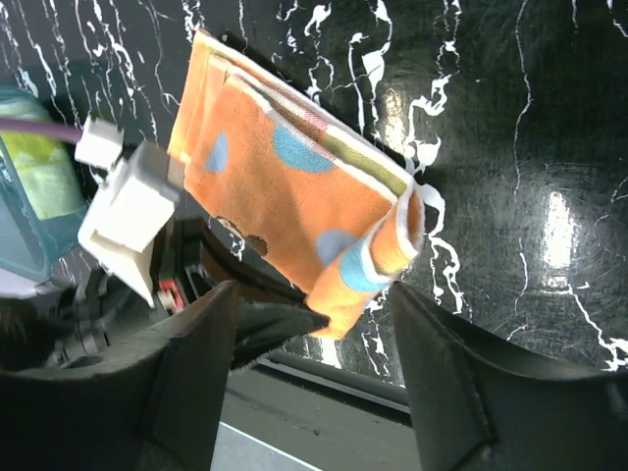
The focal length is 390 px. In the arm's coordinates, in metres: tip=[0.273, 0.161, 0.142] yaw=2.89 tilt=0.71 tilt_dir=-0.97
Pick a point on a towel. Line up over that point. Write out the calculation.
Towel: at (288, 179)
Going straight down, the gripper lands at: (390, 225)
Offset right in the image: about -0.094 m
Offset up in the image: about 0.004 m
Image right, in the arm's axes = (cos(yaw), sin(yaw)) = (cos(2.89), sin(2.89)) = (-0.969, 0.249)
Image up, in the arm's axes = (-sin(yaw), cos(yaw)) = (-0.249, -0.969)
Move = offset right * image right + offset up * image up = -0.094 * (-0.969, 0.249) + 0.004 * (-0.249, -0.969) = (0.090, -0.027) m
New position = tip + move = (0.273, 0.161) + (0.090, -0.027) = (0.363, 0.134) m
Distance to move = sqrt(0.090^2 + (-0.027)^2) = 0.094 m
Lined up to begin with (within 0.02 m)? 0.094 >= 0.02, so no
